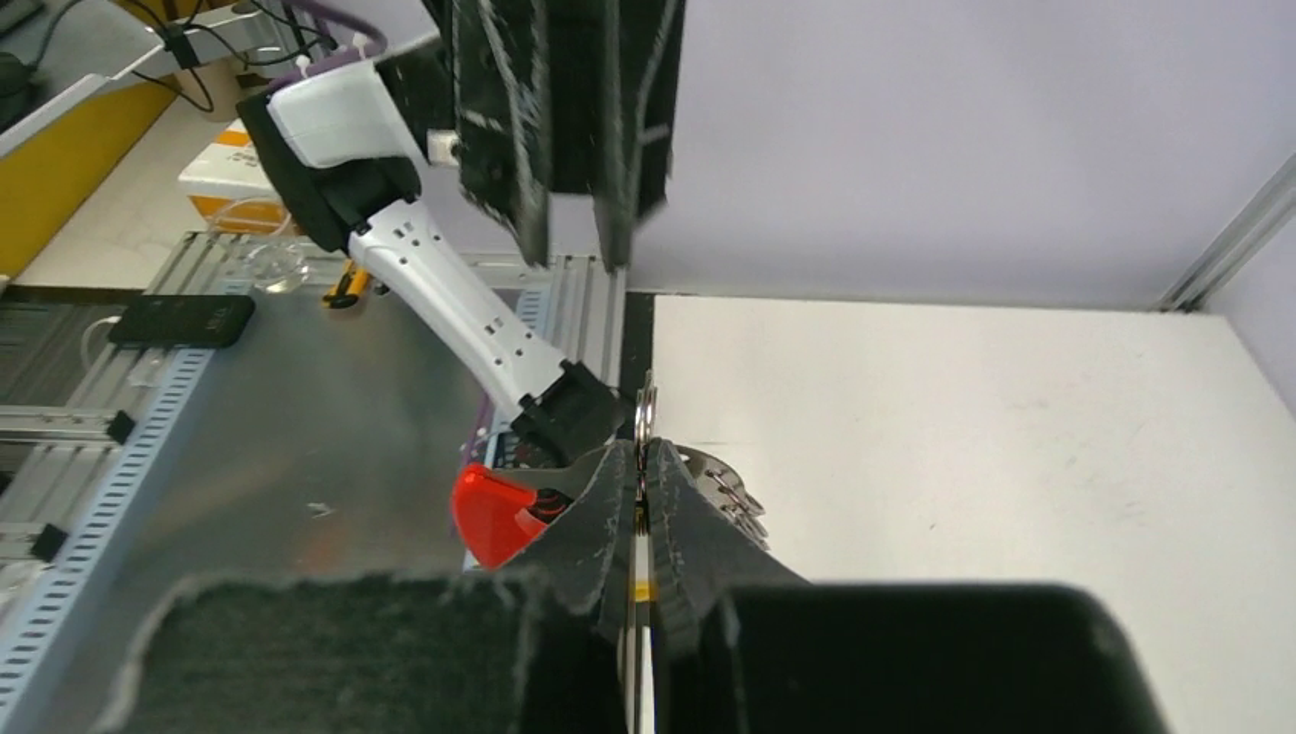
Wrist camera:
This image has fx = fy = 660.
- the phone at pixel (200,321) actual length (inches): 6
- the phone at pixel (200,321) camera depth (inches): 29
